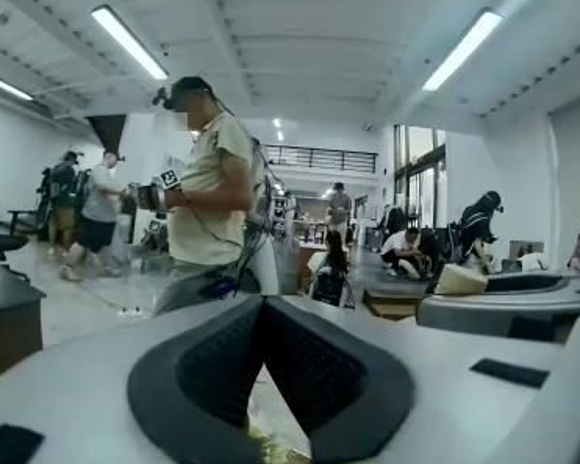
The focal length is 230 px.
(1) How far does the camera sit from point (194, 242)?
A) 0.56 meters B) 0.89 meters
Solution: B
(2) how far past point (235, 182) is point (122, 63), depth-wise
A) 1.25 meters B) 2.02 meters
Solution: A
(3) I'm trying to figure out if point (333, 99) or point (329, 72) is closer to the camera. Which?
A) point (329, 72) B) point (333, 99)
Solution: A
